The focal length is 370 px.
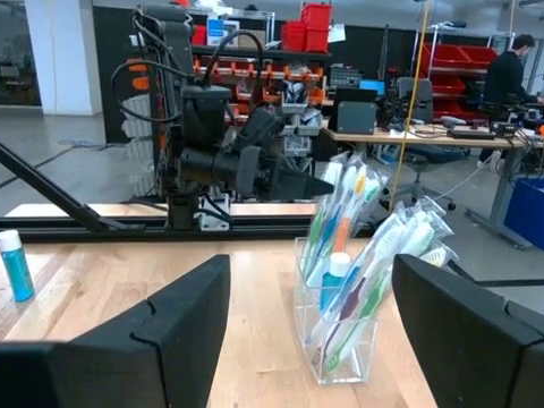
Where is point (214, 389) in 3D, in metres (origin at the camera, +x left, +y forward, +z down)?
(0.057, 0.359, 0.183)

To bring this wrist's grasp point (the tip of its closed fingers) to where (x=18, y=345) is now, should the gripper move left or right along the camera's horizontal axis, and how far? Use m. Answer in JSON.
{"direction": "left", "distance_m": 0.036}

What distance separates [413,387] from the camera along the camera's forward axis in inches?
14.53

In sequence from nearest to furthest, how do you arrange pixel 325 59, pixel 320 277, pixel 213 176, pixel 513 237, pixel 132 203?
pixel 320 277 < pixel 213 176 < pixel 132 203 < pixel 325 59 < pixel 513 237

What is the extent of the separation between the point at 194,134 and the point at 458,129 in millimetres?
2516

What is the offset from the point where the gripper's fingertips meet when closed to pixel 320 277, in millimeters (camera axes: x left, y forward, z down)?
(-47, 337, 70)

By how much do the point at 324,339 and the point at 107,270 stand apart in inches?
14.04

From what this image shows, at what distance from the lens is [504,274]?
2218 millimetres

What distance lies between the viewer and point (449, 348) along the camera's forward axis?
0.252 feet

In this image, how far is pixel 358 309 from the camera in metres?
0.339

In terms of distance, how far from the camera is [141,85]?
2573mm

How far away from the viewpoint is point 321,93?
7.185 ft

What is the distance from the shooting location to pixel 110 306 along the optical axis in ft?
1.552

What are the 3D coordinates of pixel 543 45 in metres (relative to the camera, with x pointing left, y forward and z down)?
(-3.520, 4.668, -2.051)

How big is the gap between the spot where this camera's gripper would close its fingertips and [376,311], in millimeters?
261

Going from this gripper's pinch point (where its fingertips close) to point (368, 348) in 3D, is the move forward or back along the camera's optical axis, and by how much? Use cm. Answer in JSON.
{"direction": "forward", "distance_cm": 26.3}

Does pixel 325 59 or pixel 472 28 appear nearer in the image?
pixel 325 59

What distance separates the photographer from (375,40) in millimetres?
4636

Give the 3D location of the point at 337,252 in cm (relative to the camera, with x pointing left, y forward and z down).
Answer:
(-8.3, 46.7, 6.2)

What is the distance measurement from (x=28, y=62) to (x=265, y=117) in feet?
18.503

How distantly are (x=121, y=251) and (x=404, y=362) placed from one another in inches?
18.06

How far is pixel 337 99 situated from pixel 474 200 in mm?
1952

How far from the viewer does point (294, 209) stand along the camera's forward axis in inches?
31.20

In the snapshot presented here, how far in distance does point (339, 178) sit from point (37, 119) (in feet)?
18.747

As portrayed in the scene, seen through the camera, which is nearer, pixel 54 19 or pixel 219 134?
pixel 219 134

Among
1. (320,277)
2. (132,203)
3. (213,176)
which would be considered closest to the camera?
(320,277)

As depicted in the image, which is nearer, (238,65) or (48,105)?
(238,65)
